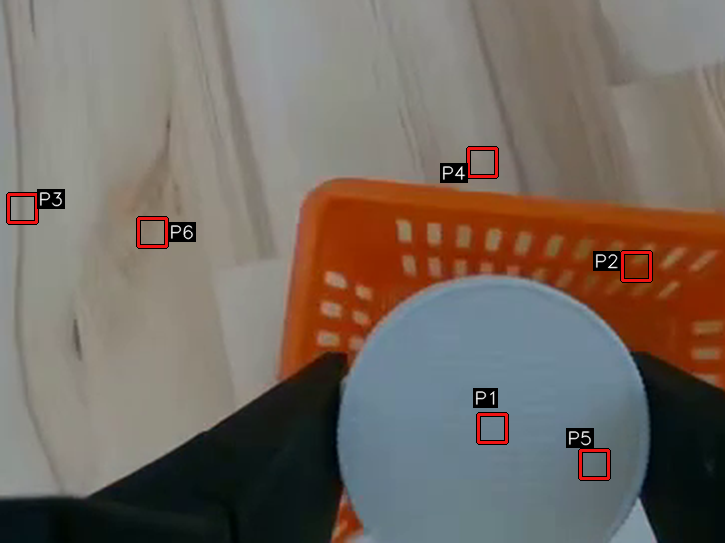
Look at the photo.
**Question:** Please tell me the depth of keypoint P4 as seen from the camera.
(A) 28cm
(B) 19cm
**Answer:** (B)

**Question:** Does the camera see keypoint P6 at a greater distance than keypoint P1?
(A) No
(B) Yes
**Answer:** (B)

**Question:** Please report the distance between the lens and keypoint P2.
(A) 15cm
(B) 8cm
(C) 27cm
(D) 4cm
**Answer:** (A)

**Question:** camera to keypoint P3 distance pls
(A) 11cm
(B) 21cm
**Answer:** (B)

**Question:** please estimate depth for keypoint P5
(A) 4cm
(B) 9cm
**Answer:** (B)

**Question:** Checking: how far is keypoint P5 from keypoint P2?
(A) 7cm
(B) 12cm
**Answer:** (A)

